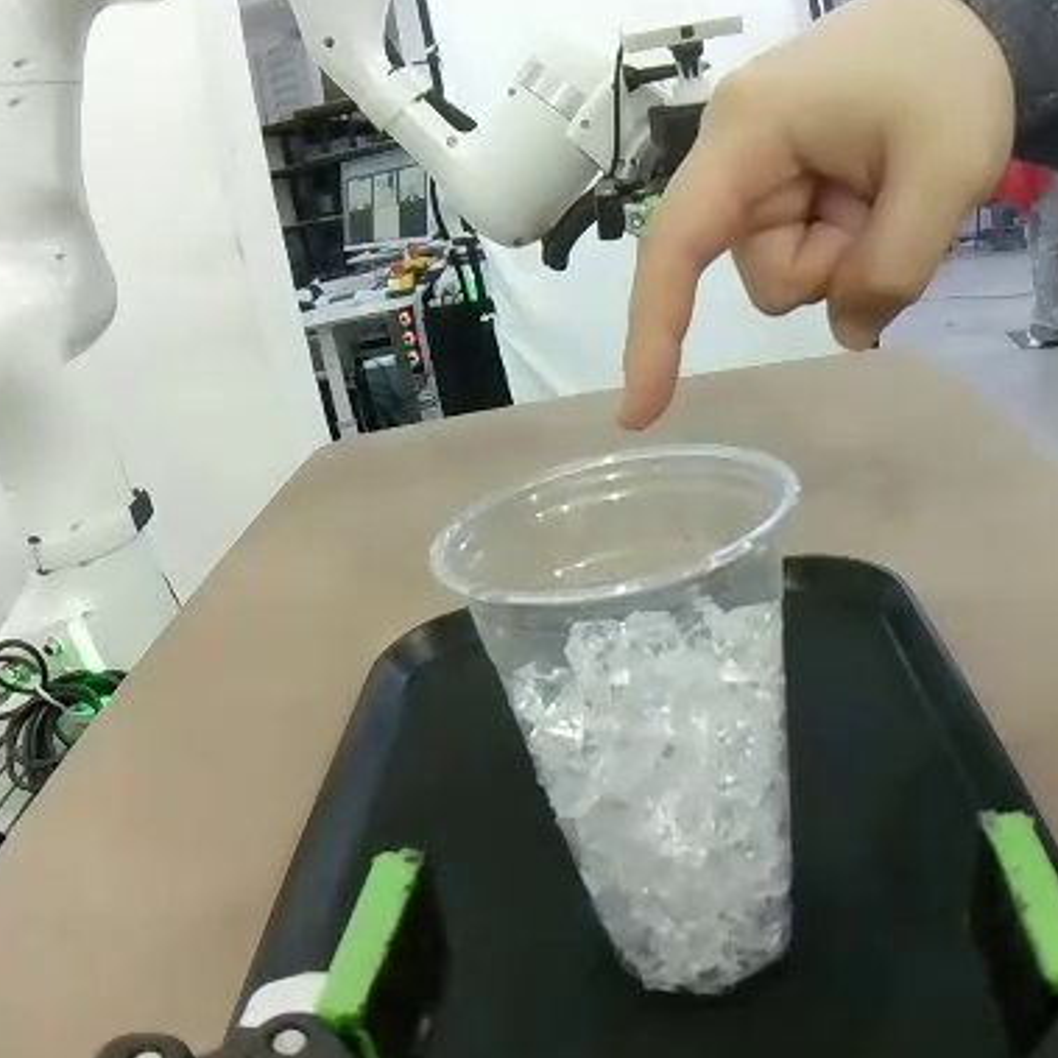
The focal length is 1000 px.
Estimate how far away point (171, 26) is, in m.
1.423
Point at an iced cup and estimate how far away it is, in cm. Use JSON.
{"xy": [615, 601], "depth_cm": 20.8}
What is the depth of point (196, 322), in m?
1.606
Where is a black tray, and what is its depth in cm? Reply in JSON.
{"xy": [858, 1051], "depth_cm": 24.9}
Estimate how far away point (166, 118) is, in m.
1.478
